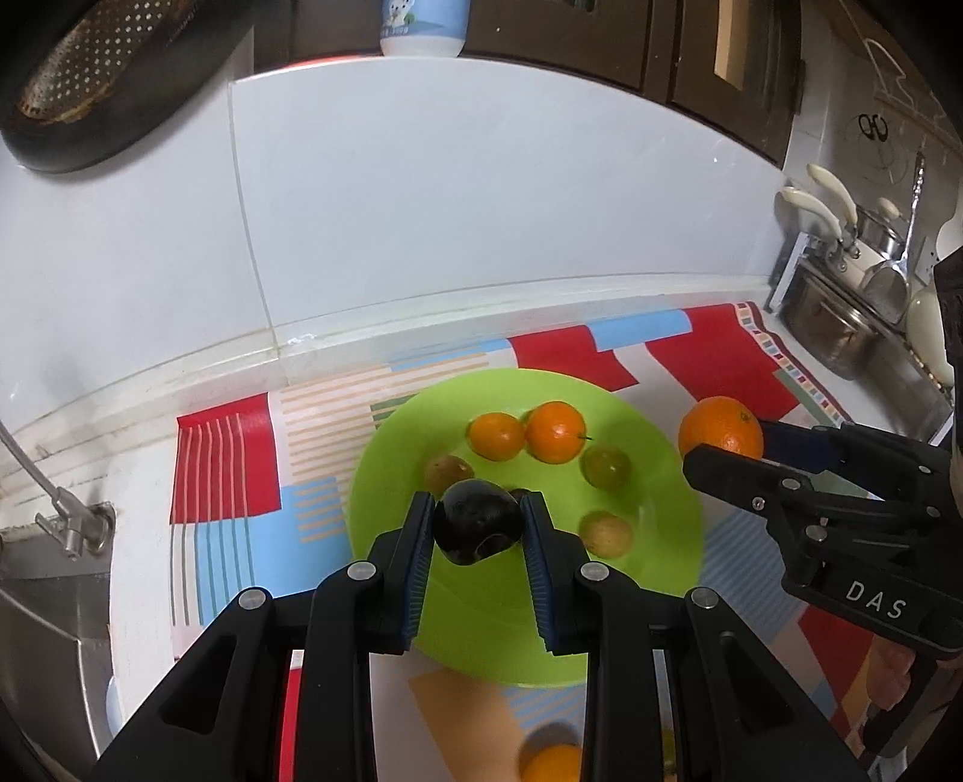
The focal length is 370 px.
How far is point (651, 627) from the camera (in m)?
0.062
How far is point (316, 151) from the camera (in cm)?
16.9
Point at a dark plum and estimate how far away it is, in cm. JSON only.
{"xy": [478, 524], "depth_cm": 10.3}
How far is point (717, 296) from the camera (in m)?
0.405
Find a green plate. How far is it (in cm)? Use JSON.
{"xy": [662, 541], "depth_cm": 19.3}
